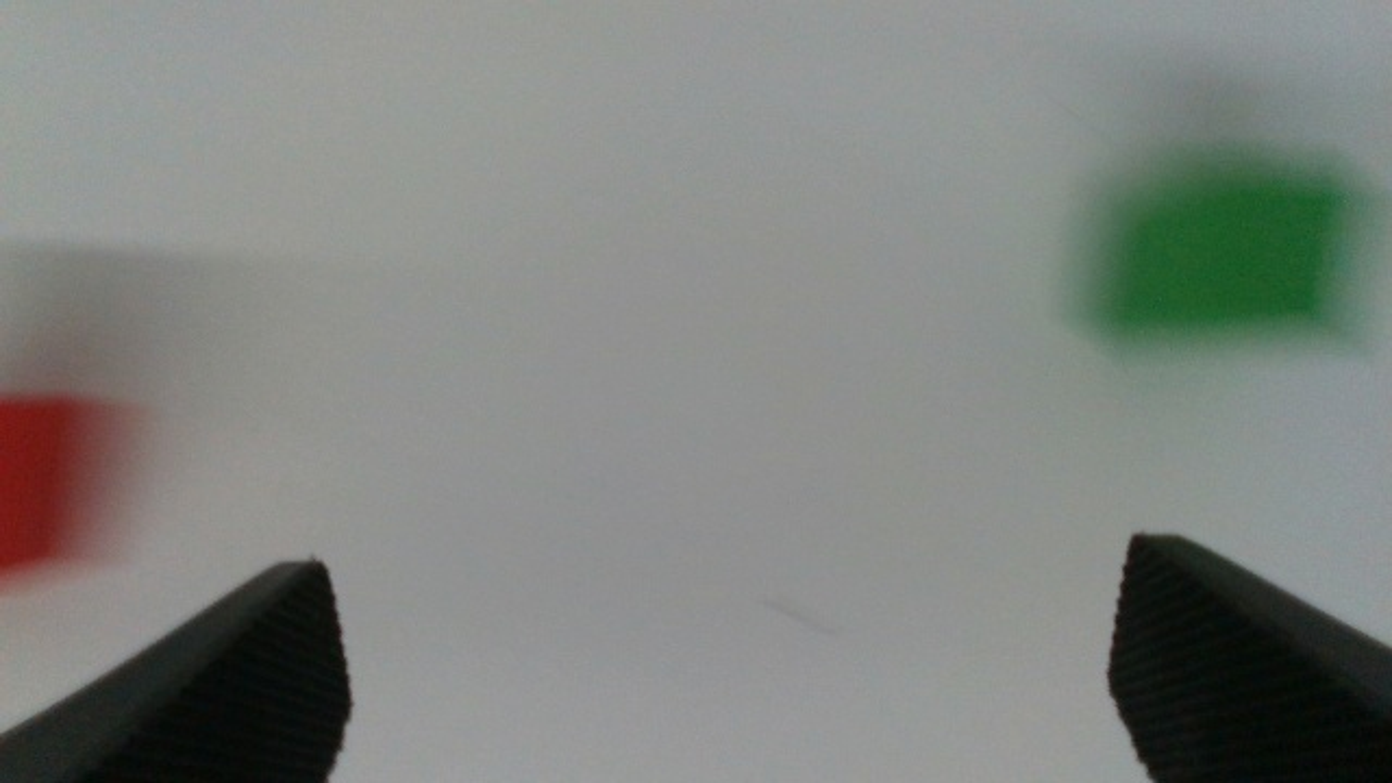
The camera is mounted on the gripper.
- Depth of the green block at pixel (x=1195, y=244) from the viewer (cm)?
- 25.1 cm.
